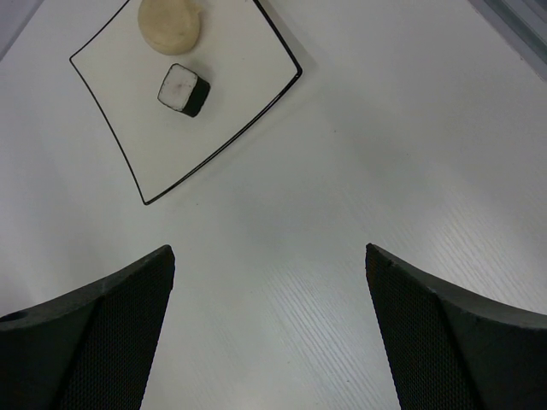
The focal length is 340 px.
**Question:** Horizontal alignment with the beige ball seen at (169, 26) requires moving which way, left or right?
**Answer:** left

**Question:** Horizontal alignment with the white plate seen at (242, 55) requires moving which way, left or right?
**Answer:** left

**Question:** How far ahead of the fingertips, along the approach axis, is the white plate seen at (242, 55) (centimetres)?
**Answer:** 24.7 centimetres

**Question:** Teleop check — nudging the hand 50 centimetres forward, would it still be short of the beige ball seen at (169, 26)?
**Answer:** no

